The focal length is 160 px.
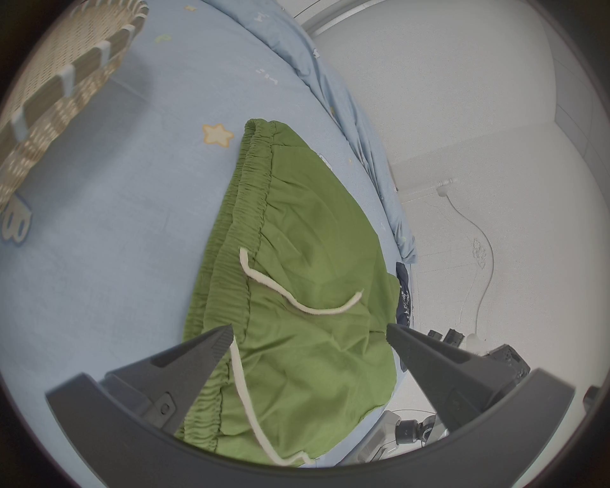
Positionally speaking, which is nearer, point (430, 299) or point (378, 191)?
point (378, 191)

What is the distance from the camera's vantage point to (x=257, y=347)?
0.363ft

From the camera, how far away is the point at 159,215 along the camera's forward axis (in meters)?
0.10

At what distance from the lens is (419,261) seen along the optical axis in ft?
3.69

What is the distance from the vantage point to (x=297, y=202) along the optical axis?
0.16m

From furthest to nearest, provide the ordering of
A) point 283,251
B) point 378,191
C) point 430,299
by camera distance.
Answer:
point 430,299 → point 378,191 → point 283,251

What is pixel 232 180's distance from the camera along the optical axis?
0.481 feet

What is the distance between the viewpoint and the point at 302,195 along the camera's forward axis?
16.4 cm

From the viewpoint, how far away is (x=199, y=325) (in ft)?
0.31

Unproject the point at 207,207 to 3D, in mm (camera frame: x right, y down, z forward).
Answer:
(-82, -31, 126)

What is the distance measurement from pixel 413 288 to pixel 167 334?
54.33 inches

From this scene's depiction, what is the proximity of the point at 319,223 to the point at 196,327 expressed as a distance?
0.14m

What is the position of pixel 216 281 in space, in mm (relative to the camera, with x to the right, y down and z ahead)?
(-63, 27, 108)

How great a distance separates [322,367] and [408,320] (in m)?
0.54

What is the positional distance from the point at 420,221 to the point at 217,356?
5.207 ft

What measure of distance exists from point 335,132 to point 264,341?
1.817ft

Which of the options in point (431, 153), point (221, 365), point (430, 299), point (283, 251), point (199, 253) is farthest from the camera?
point (431, 153)

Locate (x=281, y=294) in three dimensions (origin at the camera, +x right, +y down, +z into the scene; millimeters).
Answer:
(-21, 46, 145)

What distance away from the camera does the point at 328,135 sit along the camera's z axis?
1.275 ft

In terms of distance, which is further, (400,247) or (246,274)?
(400,247)

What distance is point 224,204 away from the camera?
135mm

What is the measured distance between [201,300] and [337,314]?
155mm

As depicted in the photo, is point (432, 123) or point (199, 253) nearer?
point (199, 253)
